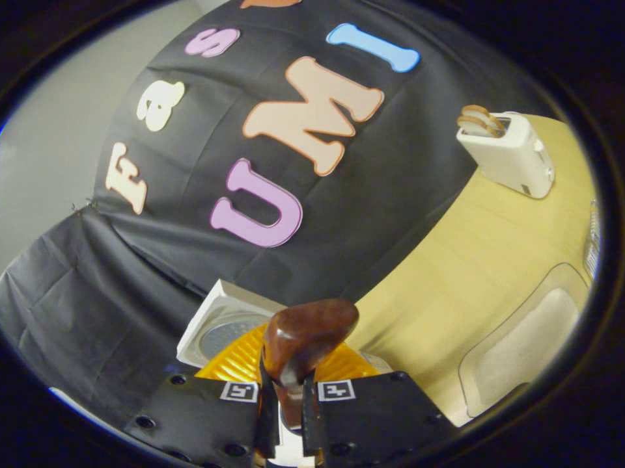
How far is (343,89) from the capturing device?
1.525ft

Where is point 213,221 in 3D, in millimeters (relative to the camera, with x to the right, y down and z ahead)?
(-319, -46, 622)

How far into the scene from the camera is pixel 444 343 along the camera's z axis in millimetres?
297

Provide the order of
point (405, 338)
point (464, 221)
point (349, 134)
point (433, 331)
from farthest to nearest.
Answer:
point (349, 134), point (464, 221), point (405, 338), point (433, 331)

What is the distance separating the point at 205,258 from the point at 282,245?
0.268 meters

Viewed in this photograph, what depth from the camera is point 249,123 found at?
0.513 metres

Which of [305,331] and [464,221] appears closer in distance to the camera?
[305,331]

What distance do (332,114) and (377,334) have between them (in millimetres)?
683

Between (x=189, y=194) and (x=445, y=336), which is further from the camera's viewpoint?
(x=189, y=194)

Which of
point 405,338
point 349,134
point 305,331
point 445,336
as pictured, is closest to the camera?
point 305,331

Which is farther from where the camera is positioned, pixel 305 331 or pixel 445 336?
pixel 445 336

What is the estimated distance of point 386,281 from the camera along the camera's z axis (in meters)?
0.599

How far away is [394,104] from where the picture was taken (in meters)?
0.473

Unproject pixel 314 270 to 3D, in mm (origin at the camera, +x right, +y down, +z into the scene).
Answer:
(7, 140, 695)

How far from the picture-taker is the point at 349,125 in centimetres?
50.9

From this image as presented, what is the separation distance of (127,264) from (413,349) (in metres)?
0.911

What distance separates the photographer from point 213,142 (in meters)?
0.535

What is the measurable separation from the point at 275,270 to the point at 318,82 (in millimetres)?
691

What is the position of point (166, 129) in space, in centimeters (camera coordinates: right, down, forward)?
(-48.9, -42.3, 50.8)

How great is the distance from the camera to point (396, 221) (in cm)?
63.0

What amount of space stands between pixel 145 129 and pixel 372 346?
110.0 centimetres

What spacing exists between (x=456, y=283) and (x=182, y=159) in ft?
2.838

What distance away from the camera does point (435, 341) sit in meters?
0.320
